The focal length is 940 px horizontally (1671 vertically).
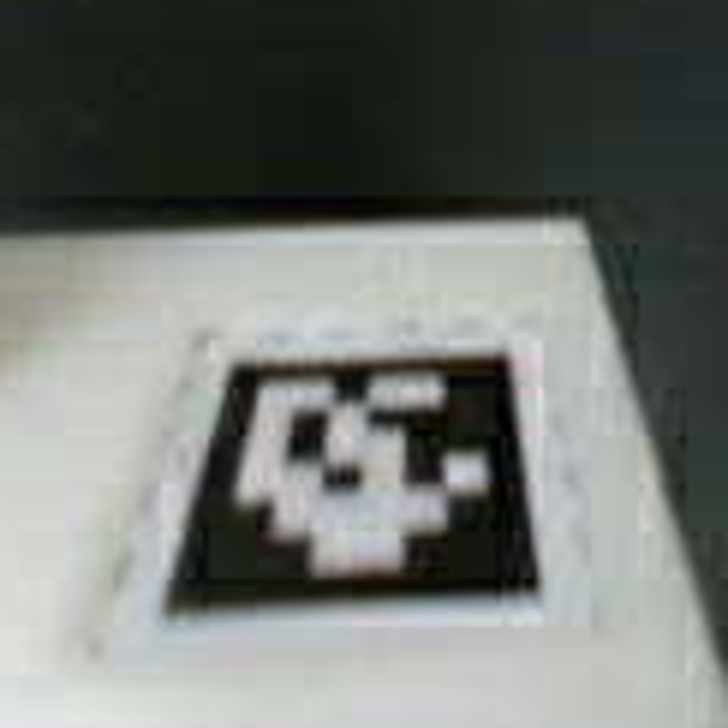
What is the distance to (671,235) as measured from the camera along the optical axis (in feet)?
0.428

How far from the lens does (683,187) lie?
5.07 inches

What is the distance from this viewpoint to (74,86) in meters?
0.131

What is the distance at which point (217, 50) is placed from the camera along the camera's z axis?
0.421ft

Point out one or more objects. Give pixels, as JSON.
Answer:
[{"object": "small drawer", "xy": [361, 474]}]

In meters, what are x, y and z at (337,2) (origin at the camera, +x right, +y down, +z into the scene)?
(-0.004, -0.027, 0.126)

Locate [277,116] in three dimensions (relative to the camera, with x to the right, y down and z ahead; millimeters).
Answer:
(-12, -19, 130)

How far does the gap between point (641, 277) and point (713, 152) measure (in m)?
0.014

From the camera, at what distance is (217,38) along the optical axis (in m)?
0.128

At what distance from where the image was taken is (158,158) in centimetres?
13.2

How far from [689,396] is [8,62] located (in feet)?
0.324

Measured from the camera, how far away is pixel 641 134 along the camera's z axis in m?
0.127

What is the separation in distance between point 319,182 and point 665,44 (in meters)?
0.049

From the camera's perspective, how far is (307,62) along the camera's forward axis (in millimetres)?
128

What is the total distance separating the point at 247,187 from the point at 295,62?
0.040 ft
